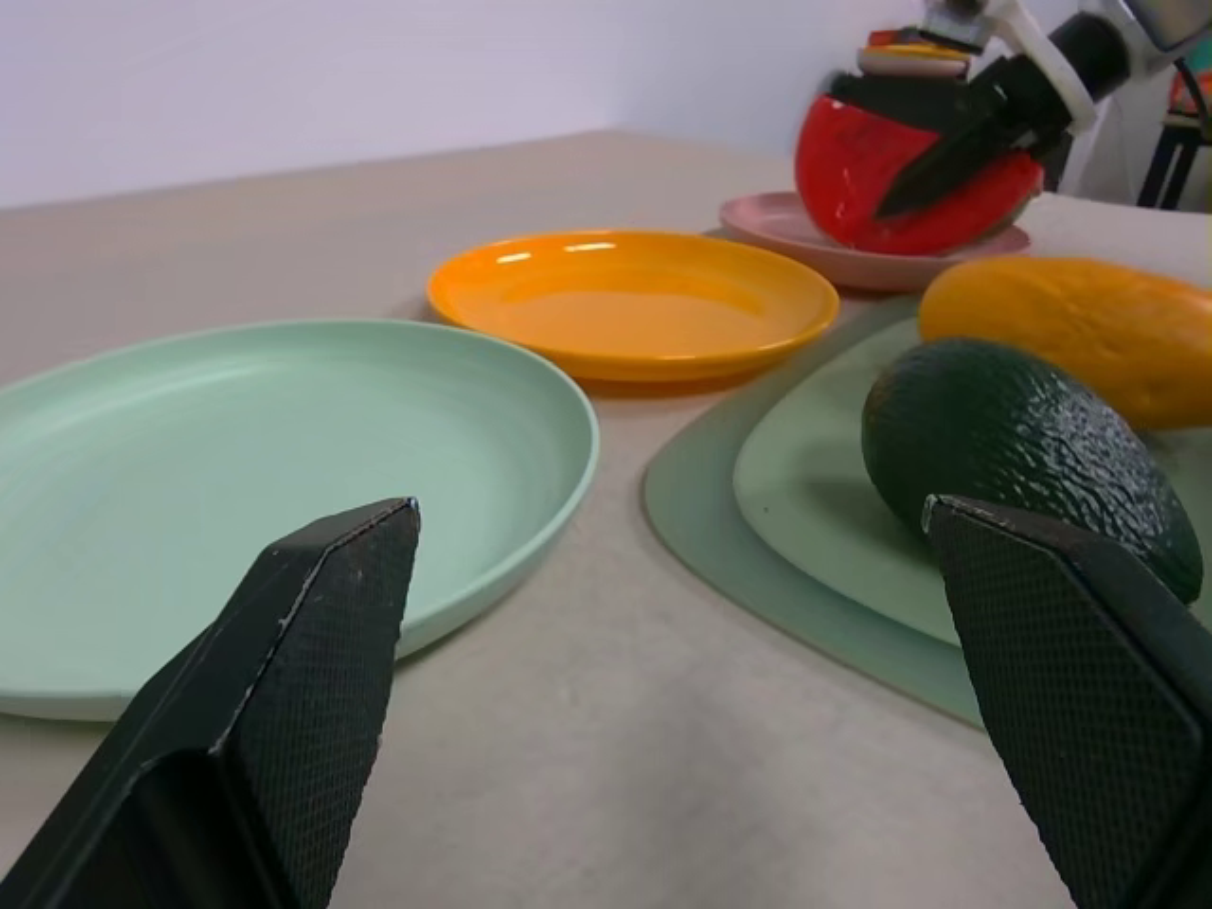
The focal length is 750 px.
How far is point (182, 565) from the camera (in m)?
0.185
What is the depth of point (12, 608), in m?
0.169
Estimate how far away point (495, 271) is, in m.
0.365
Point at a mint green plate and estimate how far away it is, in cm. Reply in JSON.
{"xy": [245, 472], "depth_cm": 22.1}
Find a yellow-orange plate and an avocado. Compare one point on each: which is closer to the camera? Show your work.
Yellow-orange plate: at (633, 298), depth ≈ 37.3 cm
Avocado: at (1023, 464), depth ≈ 16.0 cm
Compare the depths: 16.0 < 37.3
Closer to the camera: avocado
